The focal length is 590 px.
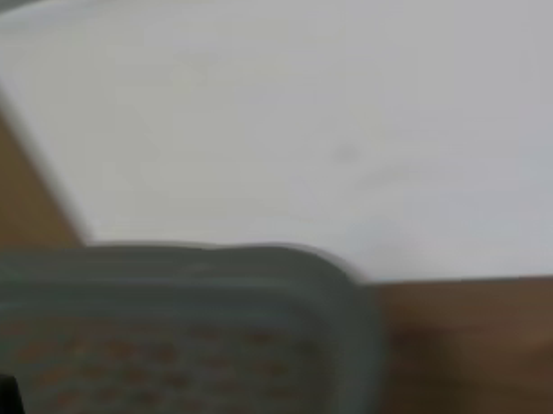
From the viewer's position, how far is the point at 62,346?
0.390 metres

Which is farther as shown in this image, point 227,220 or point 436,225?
point 227,220

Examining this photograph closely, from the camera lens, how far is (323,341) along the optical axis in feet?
0.902

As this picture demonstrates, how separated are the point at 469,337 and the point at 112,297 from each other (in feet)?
1.148

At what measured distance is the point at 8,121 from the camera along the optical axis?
602mm

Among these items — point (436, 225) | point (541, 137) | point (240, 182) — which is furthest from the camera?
point (240, 182)

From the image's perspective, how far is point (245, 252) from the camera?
30.5 centimetres

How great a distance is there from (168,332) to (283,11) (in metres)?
0.283

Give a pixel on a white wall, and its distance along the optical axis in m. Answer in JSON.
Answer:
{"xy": [471, 108], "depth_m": 0.489}

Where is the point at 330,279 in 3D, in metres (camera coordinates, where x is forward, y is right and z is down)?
(0.275, 0.025, 0.034)

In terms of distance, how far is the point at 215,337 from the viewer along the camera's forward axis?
13.13 inches

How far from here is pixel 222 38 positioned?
518 millimetres

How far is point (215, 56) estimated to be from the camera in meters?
0.532

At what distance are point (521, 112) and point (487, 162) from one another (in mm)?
57

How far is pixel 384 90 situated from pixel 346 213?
0.148m

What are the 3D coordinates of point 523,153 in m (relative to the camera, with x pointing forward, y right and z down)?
(0.499, 0.214, -0.046)

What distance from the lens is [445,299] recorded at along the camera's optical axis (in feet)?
1.936

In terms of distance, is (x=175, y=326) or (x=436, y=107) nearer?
(x=175, y=326)
